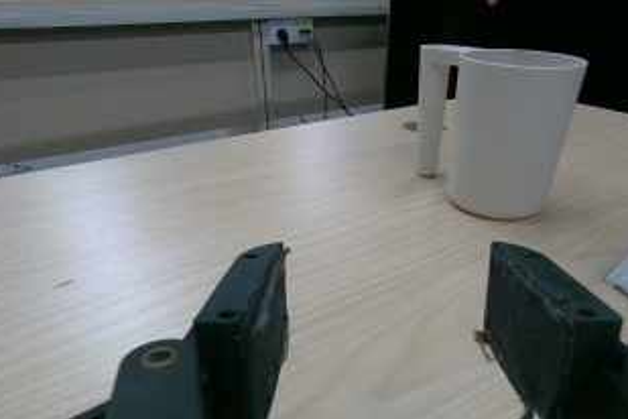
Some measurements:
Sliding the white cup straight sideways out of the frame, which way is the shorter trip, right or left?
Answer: right
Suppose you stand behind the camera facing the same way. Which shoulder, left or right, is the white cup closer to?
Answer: right
